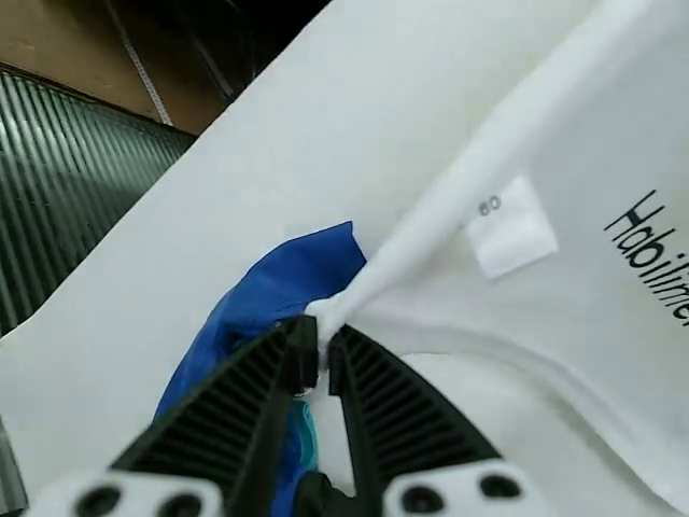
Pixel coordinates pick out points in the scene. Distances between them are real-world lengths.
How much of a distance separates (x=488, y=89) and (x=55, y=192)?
74.7 cm

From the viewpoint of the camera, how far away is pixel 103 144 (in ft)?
3.114

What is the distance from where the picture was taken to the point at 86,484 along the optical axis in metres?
0.072

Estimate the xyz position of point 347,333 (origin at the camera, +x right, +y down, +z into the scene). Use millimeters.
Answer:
(1, 19, 124)

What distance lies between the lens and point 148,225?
17.86 inches

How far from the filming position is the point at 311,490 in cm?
30.0

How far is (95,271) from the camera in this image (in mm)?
481

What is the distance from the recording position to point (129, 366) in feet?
1.457

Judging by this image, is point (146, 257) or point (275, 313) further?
point (146, 257)

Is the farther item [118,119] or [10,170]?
[118,119]

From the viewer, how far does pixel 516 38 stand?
0.317 meters

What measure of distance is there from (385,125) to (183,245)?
20.7cm

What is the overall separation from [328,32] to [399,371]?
344mm

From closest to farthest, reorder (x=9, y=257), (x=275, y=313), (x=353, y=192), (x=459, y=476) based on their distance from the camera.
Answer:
(x=459, y=476) < (x=275, y=313) < (x=353, y=192) < (x=9, y=257)

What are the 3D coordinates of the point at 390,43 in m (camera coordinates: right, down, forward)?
(0.033, -0.158, 0.357)

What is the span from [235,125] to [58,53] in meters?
0.846

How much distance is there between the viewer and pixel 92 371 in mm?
467
